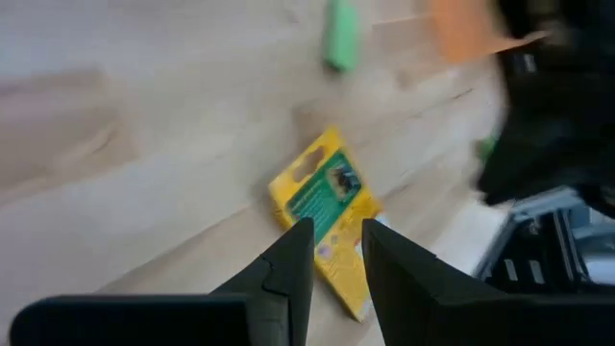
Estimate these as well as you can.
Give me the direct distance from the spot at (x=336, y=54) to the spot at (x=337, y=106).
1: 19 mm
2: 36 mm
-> 2
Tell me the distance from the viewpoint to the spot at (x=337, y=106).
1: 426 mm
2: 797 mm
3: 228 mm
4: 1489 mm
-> 3
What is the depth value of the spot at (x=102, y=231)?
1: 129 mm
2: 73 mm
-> 1
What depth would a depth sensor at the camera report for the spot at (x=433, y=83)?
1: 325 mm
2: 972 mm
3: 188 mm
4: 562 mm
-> 1
